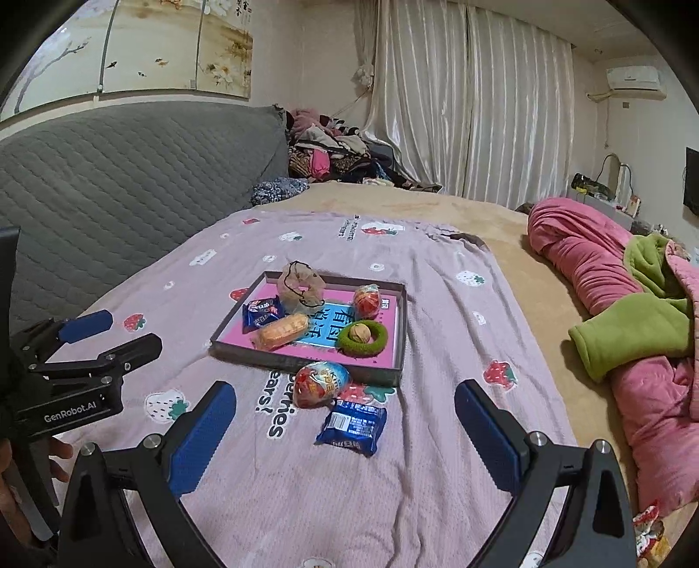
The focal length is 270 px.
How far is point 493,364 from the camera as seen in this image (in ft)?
1.23

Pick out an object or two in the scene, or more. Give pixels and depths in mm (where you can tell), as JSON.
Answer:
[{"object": "strawberry-print bedspread", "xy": [437, 459], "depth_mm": 256}, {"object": "green ring", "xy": [363, 337]}, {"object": "blue packet", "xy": [261, 313], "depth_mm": 458}, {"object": "egg-shaped foil treat", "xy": [321, 383], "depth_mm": 320}]

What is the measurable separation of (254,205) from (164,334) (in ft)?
3.47

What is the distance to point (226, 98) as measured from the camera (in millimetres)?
1160

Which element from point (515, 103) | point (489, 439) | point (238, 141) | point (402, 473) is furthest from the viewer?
point (515, 103)

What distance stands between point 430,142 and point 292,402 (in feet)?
8.63

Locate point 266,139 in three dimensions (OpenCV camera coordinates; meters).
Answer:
(-0.486, -0.997, 1.340)

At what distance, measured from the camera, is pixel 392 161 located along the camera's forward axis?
7.209 ft

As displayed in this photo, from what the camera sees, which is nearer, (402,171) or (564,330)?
(564,330)

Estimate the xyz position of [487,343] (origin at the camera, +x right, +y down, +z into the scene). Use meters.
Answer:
(0.243, 0.066, 0.415)

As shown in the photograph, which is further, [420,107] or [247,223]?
[420,107]

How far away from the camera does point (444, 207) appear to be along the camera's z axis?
122.2 cm

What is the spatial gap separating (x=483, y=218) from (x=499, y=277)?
664mm

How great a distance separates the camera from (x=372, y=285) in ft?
1.61

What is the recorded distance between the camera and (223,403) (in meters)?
0.10

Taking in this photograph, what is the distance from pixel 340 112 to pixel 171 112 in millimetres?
2017

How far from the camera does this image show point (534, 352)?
400 mm

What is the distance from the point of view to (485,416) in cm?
8.1
